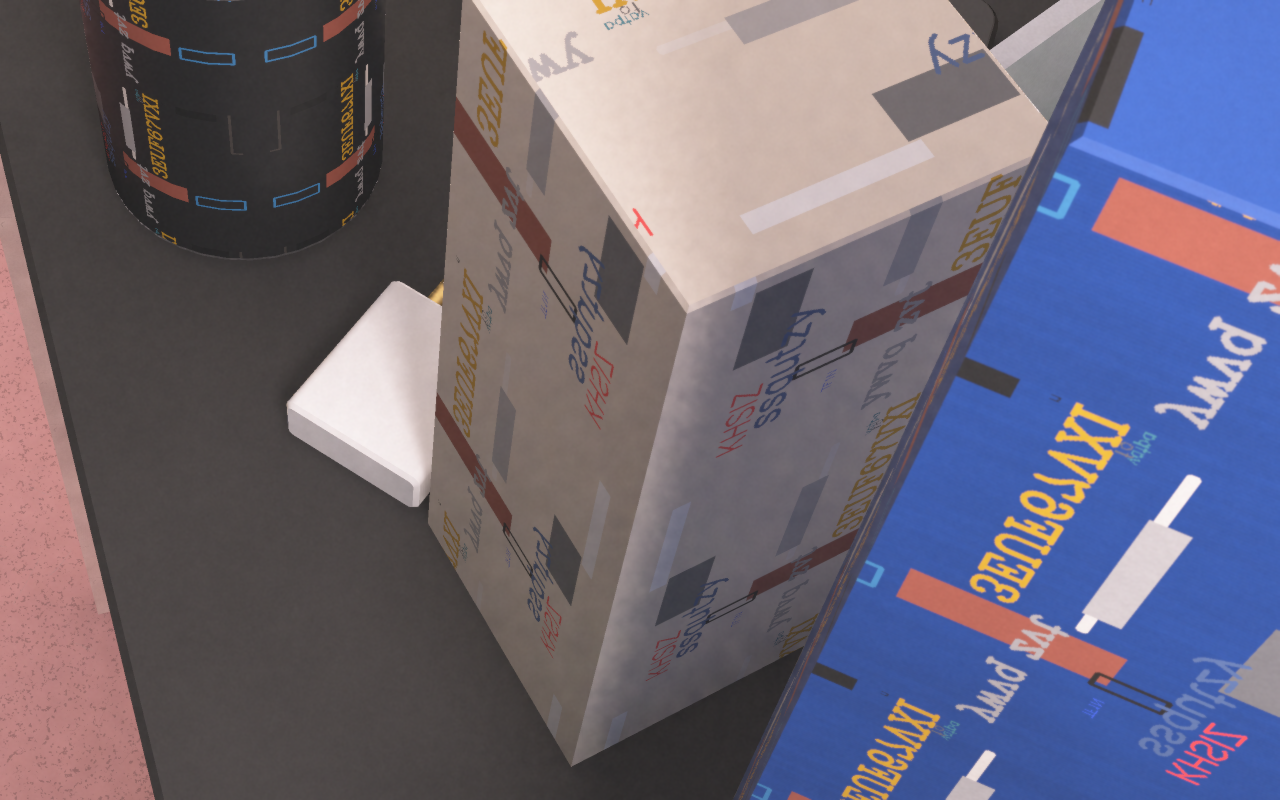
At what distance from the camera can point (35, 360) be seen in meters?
1.04

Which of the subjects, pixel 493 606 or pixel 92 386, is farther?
pixel 92 386

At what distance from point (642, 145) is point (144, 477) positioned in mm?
225

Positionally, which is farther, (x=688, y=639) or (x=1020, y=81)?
(x=1020, y=81)

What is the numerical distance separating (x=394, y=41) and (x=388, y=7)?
0.01m

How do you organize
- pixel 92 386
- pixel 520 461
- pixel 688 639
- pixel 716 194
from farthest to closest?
pixel 92 386 → pixel 688 639 → pixel 520 461 → pixel 716 194

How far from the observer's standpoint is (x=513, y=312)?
1.248ft

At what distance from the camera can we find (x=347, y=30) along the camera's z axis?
476 mm

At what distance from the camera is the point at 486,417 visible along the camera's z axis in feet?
1.39

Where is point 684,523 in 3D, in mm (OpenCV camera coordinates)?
(8, 23, 383)

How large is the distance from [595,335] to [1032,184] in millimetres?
143

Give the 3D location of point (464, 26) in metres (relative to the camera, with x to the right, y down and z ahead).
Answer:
(-0.030, -0.064, 0.343)

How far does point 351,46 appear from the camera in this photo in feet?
1.58

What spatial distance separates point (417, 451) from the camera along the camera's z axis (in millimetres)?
497

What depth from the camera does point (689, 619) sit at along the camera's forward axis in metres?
0.43

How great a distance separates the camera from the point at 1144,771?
0.829 feet

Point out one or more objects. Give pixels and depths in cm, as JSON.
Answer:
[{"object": "box", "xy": [695, 320], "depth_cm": 31.2}]

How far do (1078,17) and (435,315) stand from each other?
18.2 cm
